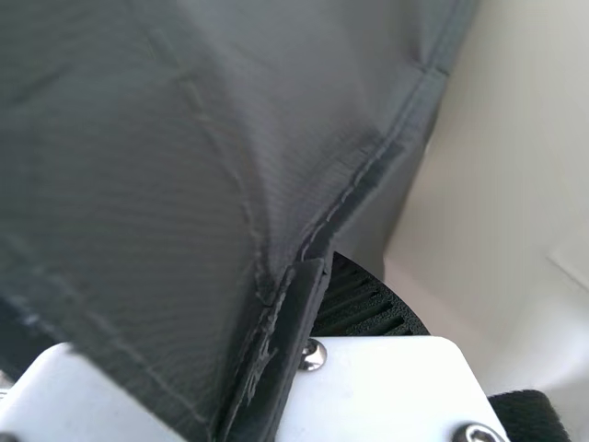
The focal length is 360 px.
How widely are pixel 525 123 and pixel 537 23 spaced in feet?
0.229

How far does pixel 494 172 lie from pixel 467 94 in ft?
0.195

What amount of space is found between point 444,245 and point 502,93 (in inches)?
3.98

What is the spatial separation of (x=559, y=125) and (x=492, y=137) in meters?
0.034

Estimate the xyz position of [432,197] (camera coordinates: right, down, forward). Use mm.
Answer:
(88, -15, 233)

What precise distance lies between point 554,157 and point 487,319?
89mm

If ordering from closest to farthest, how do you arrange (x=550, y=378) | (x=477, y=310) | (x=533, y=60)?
(x=550, y=378)
(x=477, y=310)
(x=533, y=60)

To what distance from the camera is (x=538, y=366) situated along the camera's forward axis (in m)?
0.154

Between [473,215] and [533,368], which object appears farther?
[473,215]

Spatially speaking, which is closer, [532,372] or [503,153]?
[532,372]

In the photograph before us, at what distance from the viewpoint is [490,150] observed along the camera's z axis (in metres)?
0.212

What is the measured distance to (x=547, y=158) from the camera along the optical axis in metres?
0.185

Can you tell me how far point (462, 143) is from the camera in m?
0.230

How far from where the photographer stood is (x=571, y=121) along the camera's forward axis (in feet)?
0.600

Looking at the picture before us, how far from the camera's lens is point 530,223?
179mm

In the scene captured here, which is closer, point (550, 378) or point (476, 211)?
point (550, 378)

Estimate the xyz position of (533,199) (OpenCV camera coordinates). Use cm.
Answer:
(12.2, -1.1, 18.3)

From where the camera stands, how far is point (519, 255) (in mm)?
178

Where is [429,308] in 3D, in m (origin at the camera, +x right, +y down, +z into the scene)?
(0.076, 0.050, 0.205)

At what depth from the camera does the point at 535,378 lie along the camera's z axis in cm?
15.4

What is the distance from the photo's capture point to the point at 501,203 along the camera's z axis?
0.642 feet

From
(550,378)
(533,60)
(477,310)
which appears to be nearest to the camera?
(550,378)

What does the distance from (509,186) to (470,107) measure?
6.6 cm
